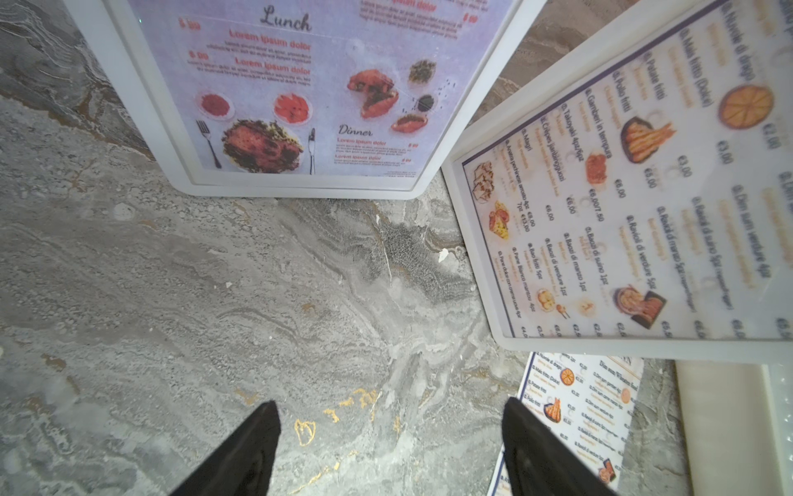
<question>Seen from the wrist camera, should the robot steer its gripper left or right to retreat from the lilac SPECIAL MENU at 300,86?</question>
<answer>right</answer>
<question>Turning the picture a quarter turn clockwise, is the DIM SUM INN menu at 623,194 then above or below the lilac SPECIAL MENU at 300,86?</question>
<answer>below</answer>
